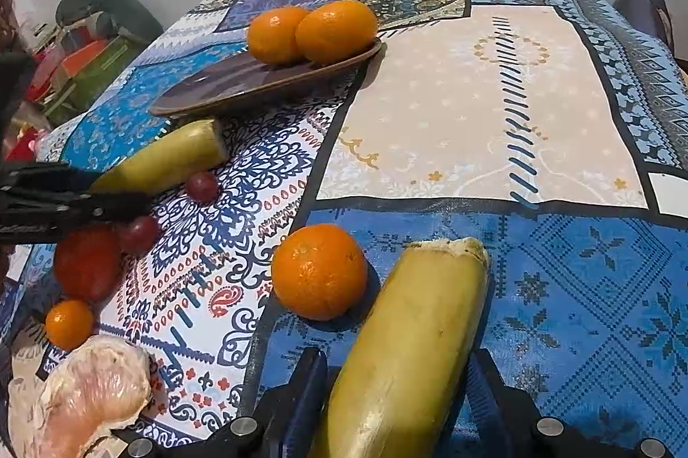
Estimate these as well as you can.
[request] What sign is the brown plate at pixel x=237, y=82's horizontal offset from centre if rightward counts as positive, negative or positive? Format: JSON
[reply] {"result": "negative"}
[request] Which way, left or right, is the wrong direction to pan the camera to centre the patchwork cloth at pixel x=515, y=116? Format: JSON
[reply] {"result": "left"}
